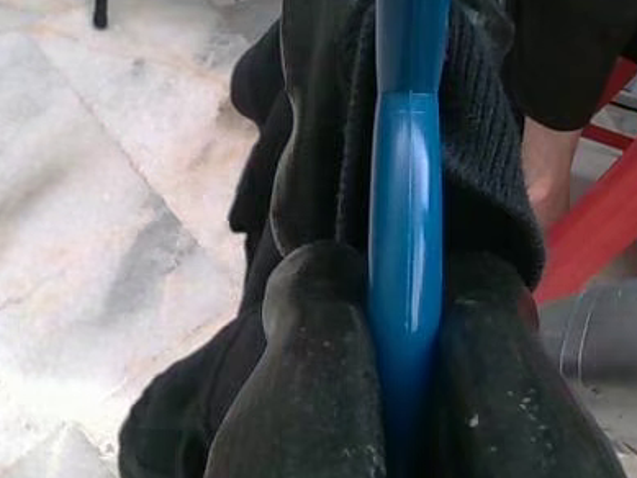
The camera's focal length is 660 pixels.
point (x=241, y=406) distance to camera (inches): 2.5
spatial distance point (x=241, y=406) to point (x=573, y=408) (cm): 3.2
